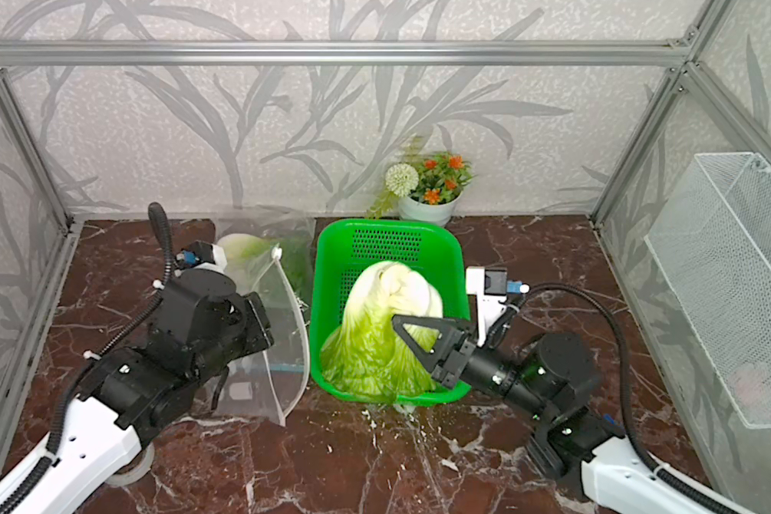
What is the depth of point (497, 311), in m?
0.668
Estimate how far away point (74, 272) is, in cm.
114.3
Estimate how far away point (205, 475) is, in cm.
87.9
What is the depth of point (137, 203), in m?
1.250
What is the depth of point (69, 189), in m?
1.211
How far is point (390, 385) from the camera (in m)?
0.688
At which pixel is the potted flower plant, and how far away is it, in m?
(427, 190), 1.102 m
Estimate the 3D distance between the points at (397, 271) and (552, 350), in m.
0.202
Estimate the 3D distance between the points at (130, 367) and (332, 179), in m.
0.770
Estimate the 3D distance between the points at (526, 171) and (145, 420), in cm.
98.2
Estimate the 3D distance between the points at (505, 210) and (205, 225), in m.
0.672
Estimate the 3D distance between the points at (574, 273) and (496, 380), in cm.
59.8
